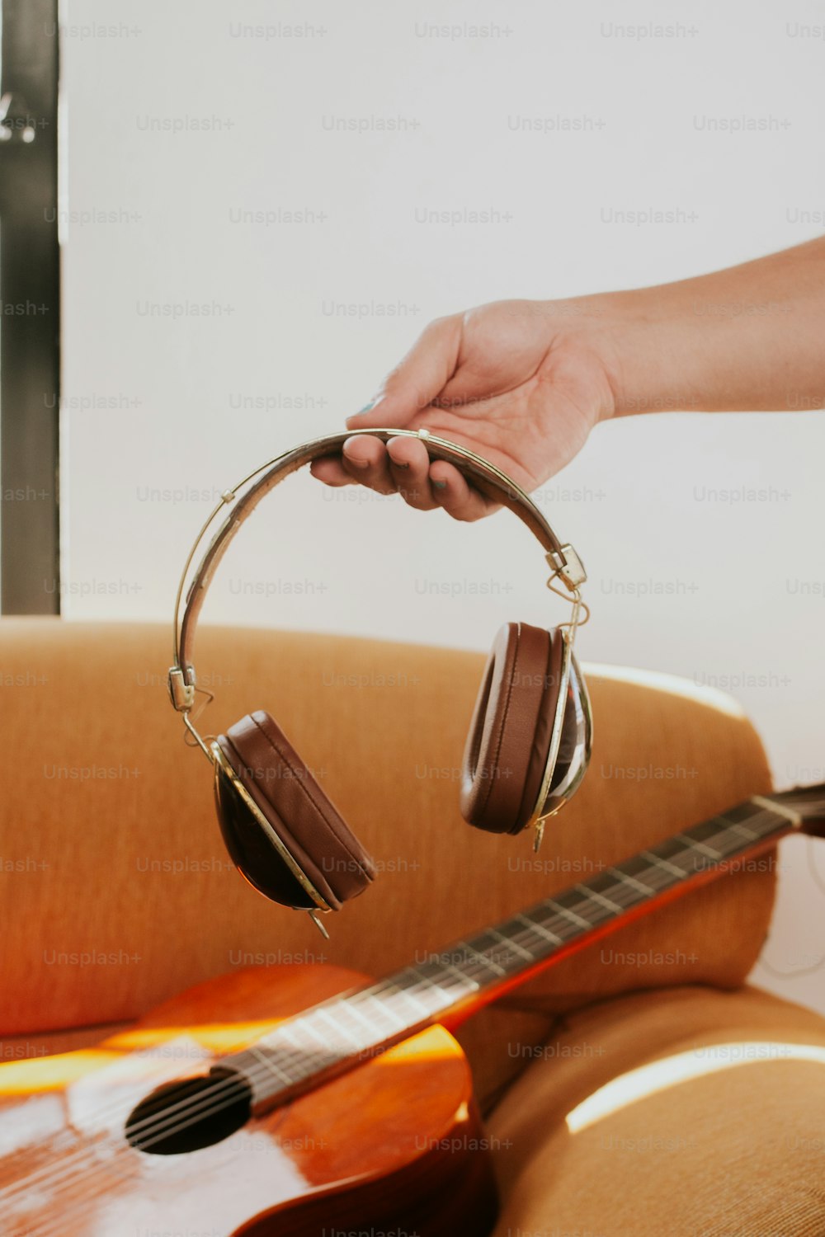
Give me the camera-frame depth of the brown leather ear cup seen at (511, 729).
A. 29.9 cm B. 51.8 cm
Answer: B
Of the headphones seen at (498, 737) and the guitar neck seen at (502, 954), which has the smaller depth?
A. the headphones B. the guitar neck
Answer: A
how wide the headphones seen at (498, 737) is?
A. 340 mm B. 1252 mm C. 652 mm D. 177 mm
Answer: D
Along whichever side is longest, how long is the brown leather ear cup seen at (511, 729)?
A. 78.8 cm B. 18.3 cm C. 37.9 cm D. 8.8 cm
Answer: D
